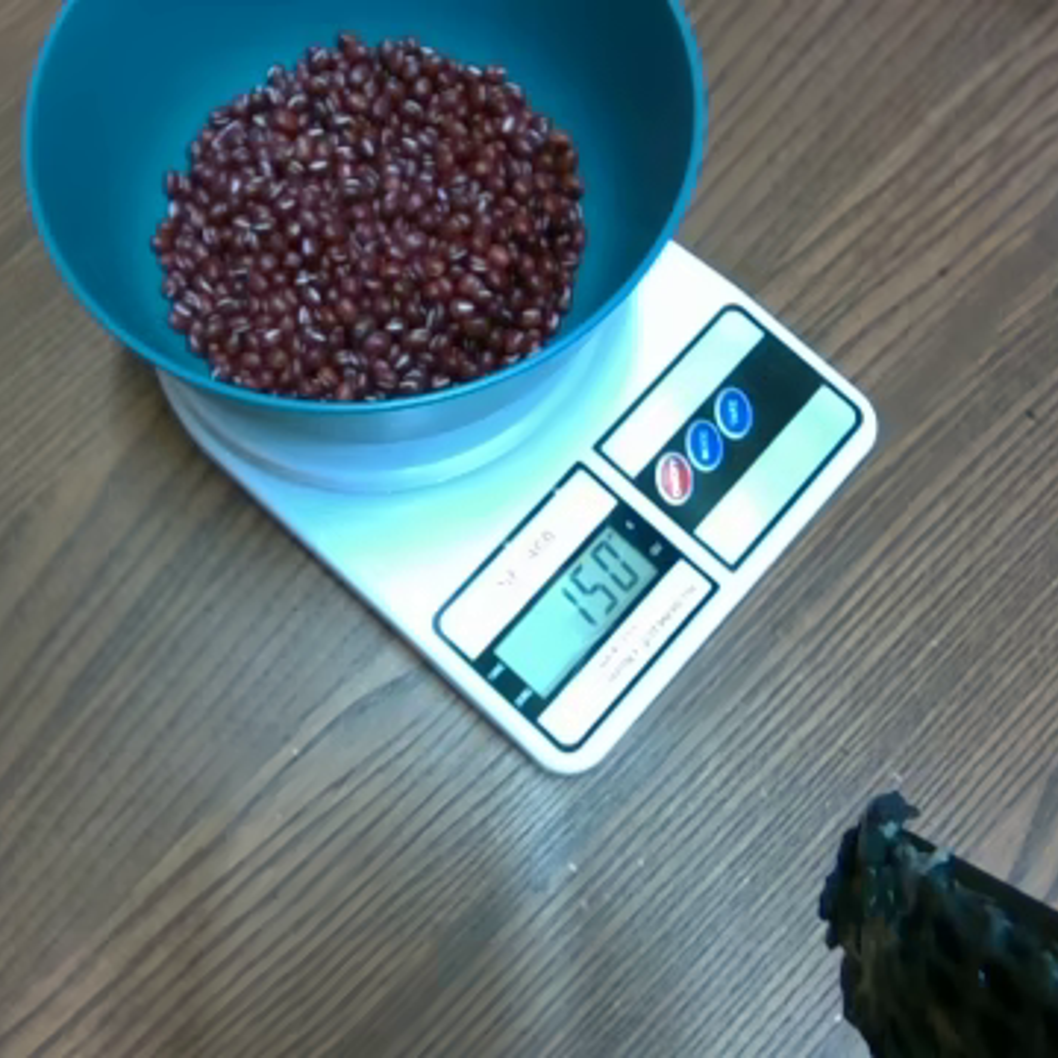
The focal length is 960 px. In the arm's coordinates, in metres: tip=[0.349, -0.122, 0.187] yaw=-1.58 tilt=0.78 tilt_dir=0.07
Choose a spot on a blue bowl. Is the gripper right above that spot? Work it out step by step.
Blue bowl: at (145, 63)
Spot straight below the gripper: (437, 854)
Gap right in the picture ≈ -0.081 m
Gap up in the picture ≈ 0.215 m
Picture right, in the arm's axes = (cos(yaw), sin(yaw)) = (cos(-1.58), sin(-1.58)) = (-0.009, -1.000)
Picture up, in the arm's axes = (-sin(yaw), cos(yaw)) = (1.000, -0.009)
Move = gap right × picture right + gap up × picture up = -0.081 × (-0.009, -1.000) + 0.215 × (1.000, -0.009) = (0.216, 0.079) m
New position = tip + move = (0.349, -0.122) + (0.216, 0.079) = (0.565, -0.043) m
Distance to move = √(0.216² + 0.079²) = 0.230 m
Lined up (within 0.02 m)? 0.230 ≥ 0.02, so no
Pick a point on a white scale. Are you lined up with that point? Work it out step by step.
White scale: at (556, 562)
Spot straight below the gripper: (437, 854)
Gap right in the picture ≈ 0.035 m
Gap up in the picture ≈ 0.082 m
Picture right, in the arm's axes = (cos(yaw), sin(yaw)) = (cos(-1.58), sin(-1.58)) = (-0.009, -1.000)
Picture up, in the arm's axes = (-sin(yaw), cos(yaw)) = (1.000, -0.009)
Move = gap right × picture right + gap up × picture up = 0.035 × (-0.009, -1.000) + 0.082 × (1.000, -0.009) = (0.082, -0.036) m
New position = tip + move = (0.349, -0.122) + (0.082, -0.036) = (0.431, -0.158) m
Distance to move = √(0.082² + (-0.036)²) = 0.090 m
Lined up (within 0.02 m)? 0.090 ≥ 0.02, so no
